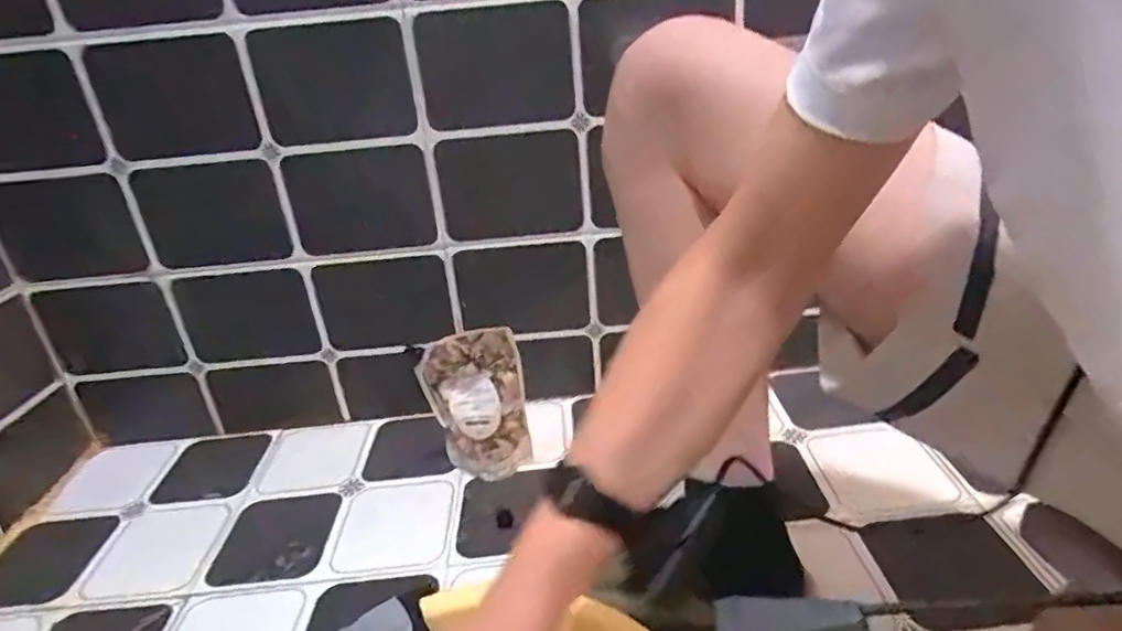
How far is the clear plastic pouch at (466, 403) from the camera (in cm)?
79.0
